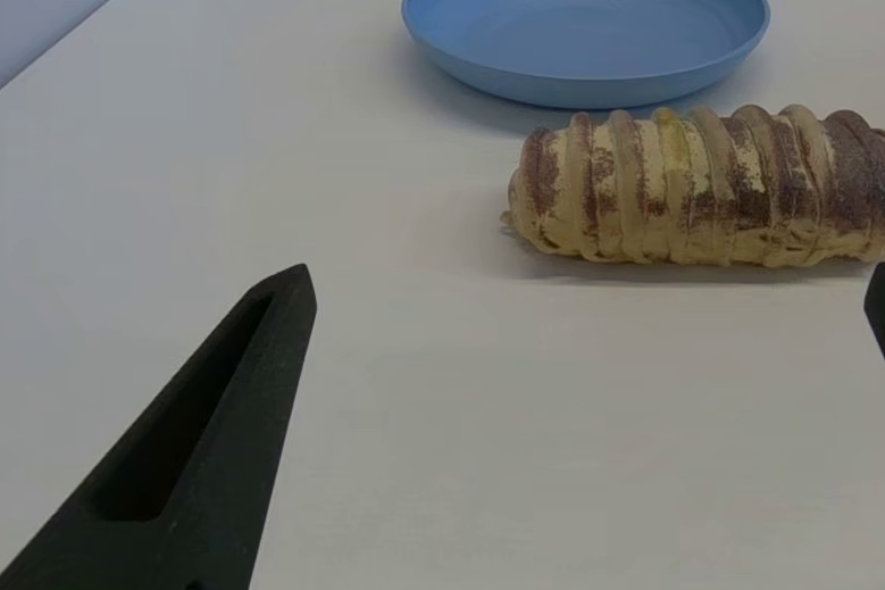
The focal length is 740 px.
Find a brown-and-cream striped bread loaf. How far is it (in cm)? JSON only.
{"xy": [753, 187], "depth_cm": 25.3}
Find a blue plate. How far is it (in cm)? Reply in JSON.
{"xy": [572, 24], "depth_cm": 43.7}
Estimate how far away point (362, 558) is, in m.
0.187
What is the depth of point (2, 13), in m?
0.391
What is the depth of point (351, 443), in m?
0.214
